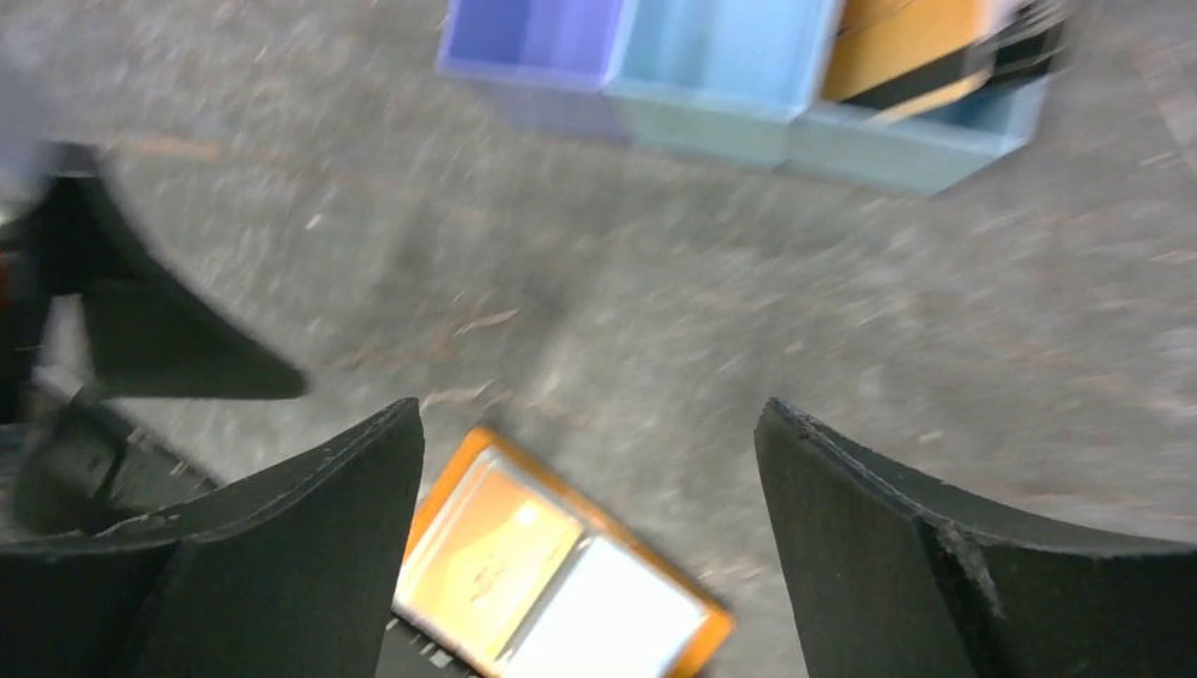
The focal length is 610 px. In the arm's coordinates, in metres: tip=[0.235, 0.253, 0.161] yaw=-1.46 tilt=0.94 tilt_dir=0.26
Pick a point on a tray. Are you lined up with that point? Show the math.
Tray: pixel (706, 78)
Where the gripper would land if lowered vertically: (656, 387)
Gap right in the image: about 0.026 m
Gap up in the image: about 0.151 m
Image right, in the arm's axes = (cos(yaw), sin(yaw)) = (cos(-1.46), sin(-1.46)) = (0.111, -0.994)
Image up, in the arm's axes = (-sin(yaw), cos(yaw)) = (0.994, 0.111)
Move = gap right * image right + gap up * image up = 0.026 * (0.111, -0.994) + 0.151 * (0.994, 0.111) = (0.153, -0.009) m
Target = tip + move = (0.235, 0.253) + (0.153, -0.009) = (0.388, 0.244) m
Distance to move = sqrt(0.153^2 + (-0.009)^2) = 0.153 m
Lined up (within 0.02 m)? 0.153 >= 0.02, so no
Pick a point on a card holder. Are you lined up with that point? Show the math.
Card holder: pixel (558, 586)
Where the gripper would land if lowered vertically: (656, 387)
Gap right in the image: about -0.048 m
Gap up in the image: about -0.098 m
Image right, in the arm's axes = (cos(yaw), sin(yaw)) = (cos(-1.46), sin(-1.46)) = (0.111, -0.994)
Image up, in the arm's axes = (-sin(yaw), cos(yaw)) = (0.994, 0.111)
Move = gap right * image right + gap up * image up = -0.048 * (0.111, -0.994) + (-0.098) * (0.994, 0.111) = (-0.103, 0.037) m
Target = tip + move = (0.235, 0.253) + (-0.103, 0.037) = (0.132, 0.290) m
Distance to move = sqrt((-0.103)^2 + 0.037^2) = 0.109 m
Lined up (within 0.02 m)? 0.109 >= 0.02, so no
